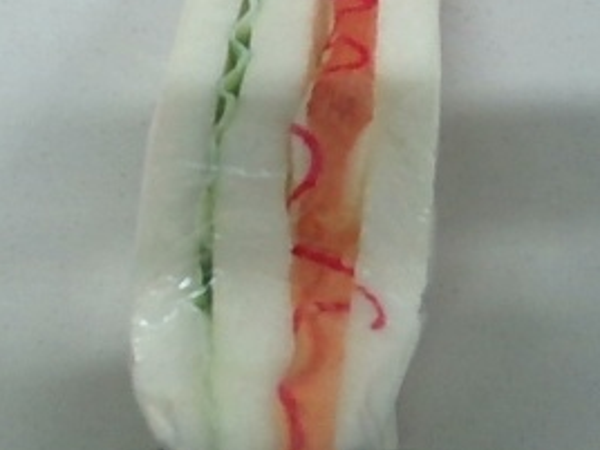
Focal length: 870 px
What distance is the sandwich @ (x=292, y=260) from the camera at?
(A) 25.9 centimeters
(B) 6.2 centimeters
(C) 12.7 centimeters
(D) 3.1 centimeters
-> (C) 12.7 centimeters
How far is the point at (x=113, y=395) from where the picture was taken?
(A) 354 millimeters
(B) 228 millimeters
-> (B) 228 millimeters
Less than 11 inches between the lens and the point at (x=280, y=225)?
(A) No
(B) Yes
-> (B) Yes
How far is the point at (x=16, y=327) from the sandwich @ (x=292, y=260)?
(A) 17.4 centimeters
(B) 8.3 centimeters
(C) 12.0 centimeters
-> (C) 12.0 centimeters
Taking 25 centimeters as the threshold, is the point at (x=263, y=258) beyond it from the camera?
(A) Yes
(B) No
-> (B) No
